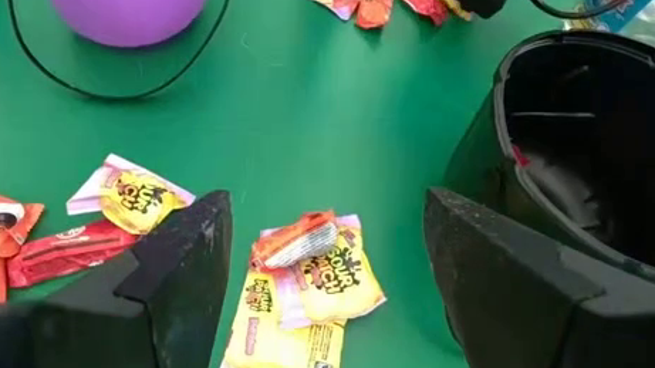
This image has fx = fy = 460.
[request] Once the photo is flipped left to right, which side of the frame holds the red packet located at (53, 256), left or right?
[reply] right
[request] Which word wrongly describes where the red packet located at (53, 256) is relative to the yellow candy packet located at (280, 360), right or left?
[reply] right
